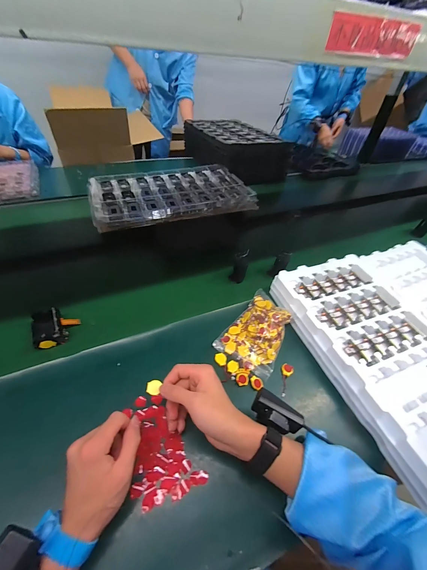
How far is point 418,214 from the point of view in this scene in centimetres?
128.8

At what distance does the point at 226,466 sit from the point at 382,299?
1.538ft

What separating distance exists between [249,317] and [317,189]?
5.098 feet

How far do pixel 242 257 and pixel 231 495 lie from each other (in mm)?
438

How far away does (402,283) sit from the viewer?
607 millimetres

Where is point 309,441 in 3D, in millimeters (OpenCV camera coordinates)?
(127, 207, 322)

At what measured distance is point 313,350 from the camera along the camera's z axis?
48.4 centimetres

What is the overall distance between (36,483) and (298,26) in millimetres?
667

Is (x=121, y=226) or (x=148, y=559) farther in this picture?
(x=121, y=226)

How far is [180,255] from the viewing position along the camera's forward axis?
0.790 metres

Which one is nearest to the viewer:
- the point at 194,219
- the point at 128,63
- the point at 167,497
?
the point at 167,497

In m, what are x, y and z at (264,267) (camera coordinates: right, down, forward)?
(0.140, -0.049, 0.671)

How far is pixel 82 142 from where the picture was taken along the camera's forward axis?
3.380 ft

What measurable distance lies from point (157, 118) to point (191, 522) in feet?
5.913

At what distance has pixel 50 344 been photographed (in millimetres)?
448

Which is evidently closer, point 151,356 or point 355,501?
point 355,501

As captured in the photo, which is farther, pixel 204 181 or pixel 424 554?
pixel 204 181

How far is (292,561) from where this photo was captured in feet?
1.784

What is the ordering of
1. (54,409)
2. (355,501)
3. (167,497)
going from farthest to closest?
1. (54,409)
2. (167,497)
3. (355,501)

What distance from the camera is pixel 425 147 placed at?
1.629 meters

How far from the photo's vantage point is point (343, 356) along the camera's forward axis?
0.426 metres

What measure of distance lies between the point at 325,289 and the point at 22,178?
3.497 ft

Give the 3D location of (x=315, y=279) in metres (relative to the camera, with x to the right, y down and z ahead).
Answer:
(0.239, -0.014, 0.569)
